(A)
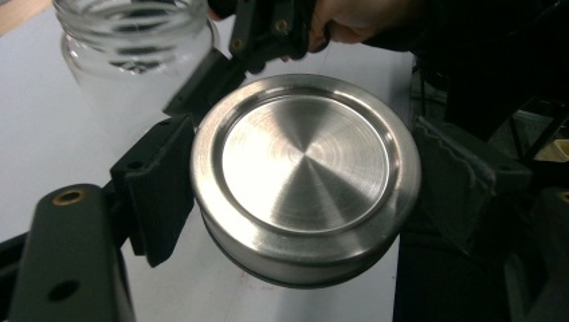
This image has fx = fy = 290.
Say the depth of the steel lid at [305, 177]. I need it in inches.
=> 3.2 inches
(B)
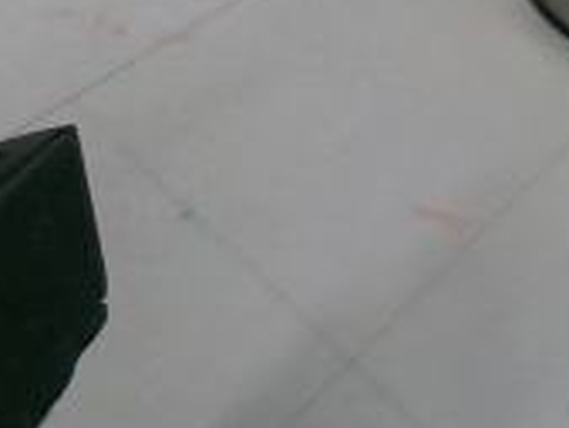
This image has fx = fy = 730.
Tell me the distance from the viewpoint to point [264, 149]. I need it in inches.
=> 7.1 inches
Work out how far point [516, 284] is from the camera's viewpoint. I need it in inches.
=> 6.4 inches
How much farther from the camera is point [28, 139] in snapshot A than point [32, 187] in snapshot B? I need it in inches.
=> 7.8 inches
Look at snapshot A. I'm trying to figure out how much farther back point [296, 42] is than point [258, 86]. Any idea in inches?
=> 1.4 inches
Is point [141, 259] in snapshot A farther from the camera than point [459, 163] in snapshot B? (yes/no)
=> yes
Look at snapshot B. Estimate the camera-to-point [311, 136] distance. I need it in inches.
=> 7.1 inches
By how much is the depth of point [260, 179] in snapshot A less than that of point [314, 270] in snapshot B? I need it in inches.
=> 3.2 inches
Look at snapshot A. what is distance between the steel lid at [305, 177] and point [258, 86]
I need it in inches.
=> 1.5 inches
